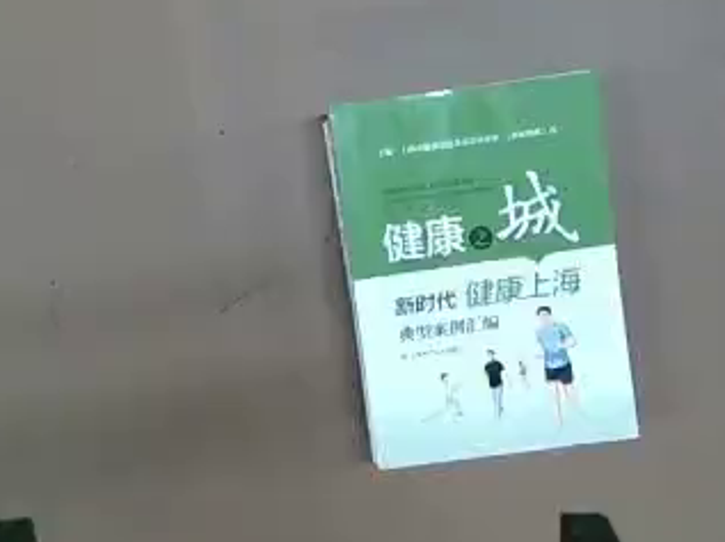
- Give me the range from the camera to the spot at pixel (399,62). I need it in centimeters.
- It's about 60.0 centimeters away.
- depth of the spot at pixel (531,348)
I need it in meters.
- The spot at pixel (531,348) sits about 0.583 meters away.
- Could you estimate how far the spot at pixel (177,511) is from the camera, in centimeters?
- Somewhere near 63.1 centimeters.
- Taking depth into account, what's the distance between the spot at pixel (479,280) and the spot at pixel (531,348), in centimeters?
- Somewhere around 5.7 centimeters.
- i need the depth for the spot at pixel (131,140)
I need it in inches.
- Its depth is about 23.7 inches.
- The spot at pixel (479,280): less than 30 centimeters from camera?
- no
